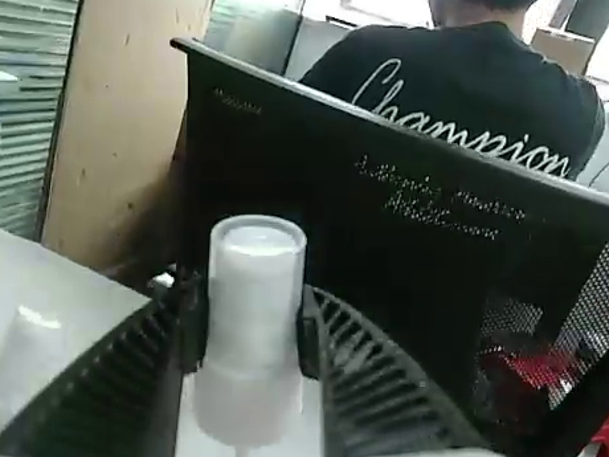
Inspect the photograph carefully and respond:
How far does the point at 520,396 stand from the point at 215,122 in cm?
37.6

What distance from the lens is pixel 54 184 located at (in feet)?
3.55

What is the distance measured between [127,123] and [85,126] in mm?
126

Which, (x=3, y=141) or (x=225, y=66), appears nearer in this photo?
(x=225, y=66)

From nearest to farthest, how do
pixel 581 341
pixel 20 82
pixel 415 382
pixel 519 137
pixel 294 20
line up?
pixel 415 382, pixel 581 341, pixel 519 137, pixel 20 82, pixel 294 20

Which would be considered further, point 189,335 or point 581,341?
point 581,341

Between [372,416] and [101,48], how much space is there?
3.640 feet

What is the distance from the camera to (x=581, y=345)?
50.8 cm

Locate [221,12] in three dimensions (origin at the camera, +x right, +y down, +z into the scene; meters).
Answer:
(-0.213, -0.556, 1.507)

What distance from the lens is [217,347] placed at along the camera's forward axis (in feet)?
0.43

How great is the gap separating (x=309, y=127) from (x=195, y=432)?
0.26 m

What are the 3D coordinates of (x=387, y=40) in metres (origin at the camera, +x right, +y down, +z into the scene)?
(0.106, -0.242, 0.766)

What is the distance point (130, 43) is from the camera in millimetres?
1142

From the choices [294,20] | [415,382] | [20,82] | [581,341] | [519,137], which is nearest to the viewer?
[415,382]

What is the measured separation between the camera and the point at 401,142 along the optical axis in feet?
1.58

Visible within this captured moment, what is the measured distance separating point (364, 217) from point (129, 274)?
103.7 centimetres

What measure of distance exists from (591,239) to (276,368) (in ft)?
1.26

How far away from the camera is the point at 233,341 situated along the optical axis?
0.13 m

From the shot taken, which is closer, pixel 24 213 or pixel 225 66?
pixel 225 66

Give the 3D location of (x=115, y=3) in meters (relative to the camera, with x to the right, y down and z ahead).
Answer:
(-0.347, -0.414, 1.068)

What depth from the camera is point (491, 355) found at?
21.64 inches

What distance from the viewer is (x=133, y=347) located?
10.8 cm

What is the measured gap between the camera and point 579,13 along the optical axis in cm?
185.4
